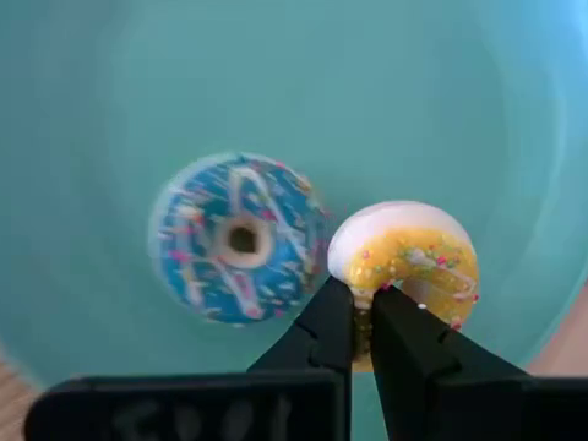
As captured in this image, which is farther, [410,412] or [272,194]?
[272,194]

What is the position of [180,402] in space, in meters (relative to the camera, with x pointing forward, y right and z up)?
(0.036, -0.010, -0.016)

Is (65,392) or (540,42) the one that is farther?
(540,42)

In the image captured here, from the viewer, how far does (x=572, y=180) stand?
0.413ft

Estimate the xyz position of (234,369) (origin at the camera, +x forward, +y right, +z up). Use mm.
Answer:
(120, -18, -44)

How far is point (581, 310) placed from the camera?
0.16 metres

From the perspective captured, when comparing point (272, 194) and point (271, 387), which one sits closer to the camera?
point (271, 387)

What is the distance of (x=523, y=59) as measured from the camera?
5.28 inches

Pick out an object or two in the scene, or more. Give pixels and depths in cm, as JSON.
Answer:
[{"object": "small yellow donut", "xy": [408, 260], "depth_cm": 10.2}, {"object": "blue donut", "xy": [239, 239], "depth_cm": 11.3}]

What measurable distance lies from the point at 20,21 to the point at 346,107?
90mm

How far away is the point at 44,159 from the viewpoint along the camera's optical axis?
0.11 meters

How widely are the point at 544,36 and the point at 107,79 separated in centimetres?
14.1

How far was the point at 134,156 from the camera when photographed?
11.8 cm

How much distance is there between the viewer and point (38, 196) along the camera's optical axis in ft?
0.36

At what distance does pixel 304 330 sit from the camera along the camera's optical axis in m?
0.07

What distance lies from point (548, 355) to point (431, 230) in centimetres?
10.2

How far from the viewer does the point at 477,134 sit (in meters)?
0.14

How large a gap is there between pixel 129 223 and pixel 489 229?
11.8 centimetres
